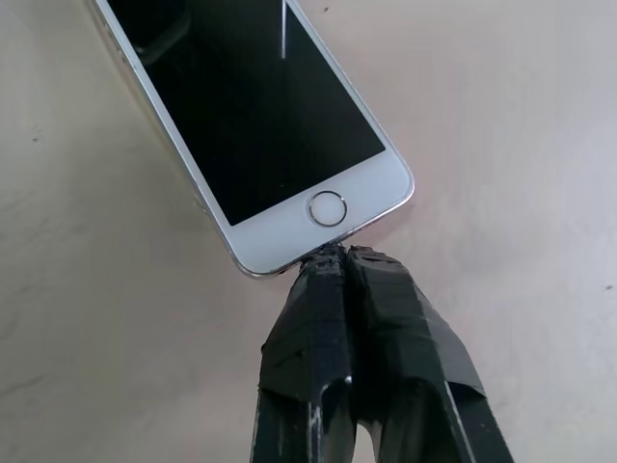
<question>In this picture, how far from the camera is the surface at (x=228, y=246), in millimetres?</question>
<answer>100</answer>
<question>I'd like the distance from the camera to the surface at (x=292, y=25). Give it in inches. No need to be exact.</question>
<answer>5</answer>
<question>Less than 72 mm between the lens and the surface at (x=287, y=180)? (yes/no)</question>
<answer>No</answer>
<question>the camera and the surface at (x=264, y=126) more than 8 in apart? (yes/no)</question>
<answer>No</answer>
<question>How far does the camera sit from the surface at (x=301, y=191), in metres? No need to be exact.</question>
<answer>0.10</answer>
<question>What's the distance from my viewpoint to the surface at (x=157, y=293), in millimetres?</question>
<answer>103</answer>
